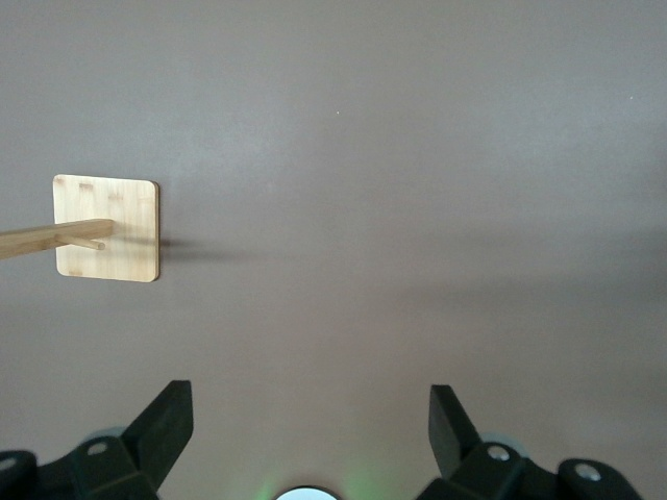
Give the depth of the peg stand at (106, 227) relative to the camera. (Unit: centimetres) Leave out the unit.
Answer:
59.8
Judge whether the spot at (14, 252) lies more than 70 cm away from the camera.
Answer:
No.
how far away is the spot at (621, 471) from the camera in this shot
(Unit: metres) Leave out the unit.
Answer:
0.683
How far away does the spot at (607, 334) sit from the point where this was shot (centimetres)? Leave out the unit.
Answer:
64.6
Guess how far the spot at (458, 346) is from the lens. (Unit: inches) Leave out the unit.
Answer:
25.7
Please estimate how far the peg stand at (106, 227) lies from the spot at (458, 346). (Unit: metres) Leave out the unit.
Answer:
0.574
